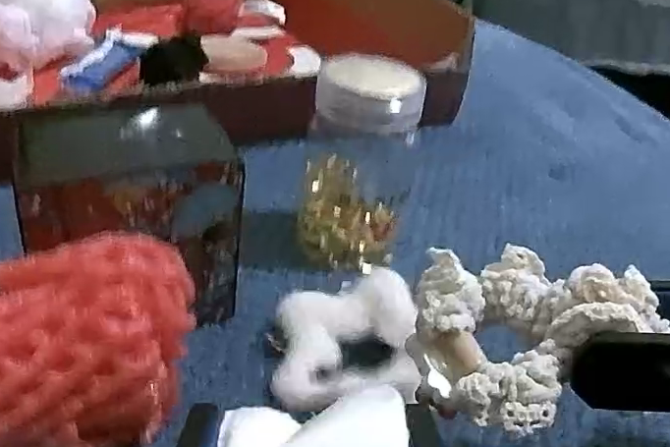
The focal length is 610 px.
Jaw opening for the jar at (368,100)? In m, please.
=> 0.040 meters
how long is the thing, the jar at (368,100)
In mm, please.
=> 83 millimeters
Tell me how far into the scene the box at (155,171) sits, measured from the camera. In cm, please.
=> 16.5 centimeters
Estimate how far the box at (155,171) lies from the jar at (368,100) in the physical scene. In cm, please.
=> 7.9 centimeters
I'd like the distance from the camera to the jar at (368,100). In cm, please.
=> 20.2 centimeters
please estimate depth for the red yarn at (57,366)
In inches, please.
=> 5.4 inches
